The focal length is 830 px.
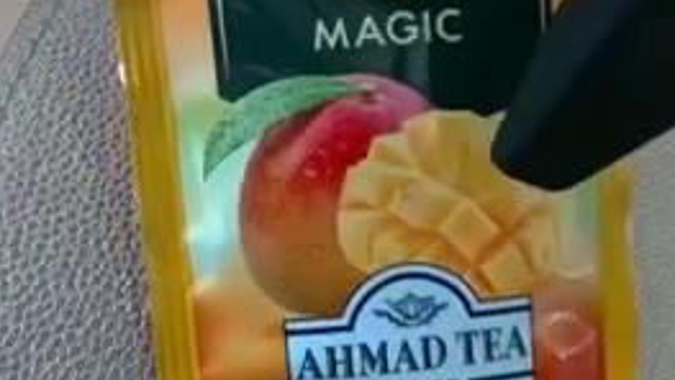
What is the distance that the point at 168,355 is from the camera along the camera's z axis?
0.330 feet

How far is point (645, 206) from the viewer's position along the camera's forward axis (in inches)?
5.49

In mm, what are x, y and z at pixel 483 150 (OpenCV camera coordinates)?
(18, -5, 104)

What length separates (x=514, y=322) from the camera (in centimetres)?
10.3

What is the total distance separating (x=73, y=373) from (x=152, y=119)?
3.3 centimetres

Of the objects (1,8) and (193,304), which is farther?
(1,8)

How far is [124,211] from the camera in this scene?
0.114 m

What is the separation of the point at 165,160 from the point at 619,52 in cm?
5.3

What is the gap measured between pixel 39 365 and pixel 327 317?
36 mm

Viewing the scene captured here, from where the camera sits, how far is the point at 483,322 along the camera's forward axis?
103 mm

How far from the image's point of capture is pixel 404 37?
0.337 feet

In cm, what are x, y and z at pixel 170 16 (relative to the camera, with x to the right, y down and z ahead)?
(-2.0, -2.0, 10.2)

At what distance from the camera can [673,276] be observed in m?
0.135

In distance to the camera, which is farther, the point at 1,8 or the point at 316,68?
the point at 1,8

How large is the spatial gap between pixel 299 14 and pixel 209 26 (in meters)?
0.011

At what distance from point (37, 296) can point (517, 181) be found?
0.206 feet

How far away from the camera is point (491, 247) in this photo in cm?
10.3

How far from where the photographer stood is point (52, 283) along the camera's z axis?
0.351 ft

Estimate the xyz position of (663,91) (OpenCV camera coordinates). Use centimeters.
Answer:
(3.4, -1.0, 8.7)

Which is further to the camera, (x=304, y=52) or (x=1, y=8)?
(x=1, y=8)

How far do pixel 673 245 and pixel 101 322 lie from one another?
3.62 inches
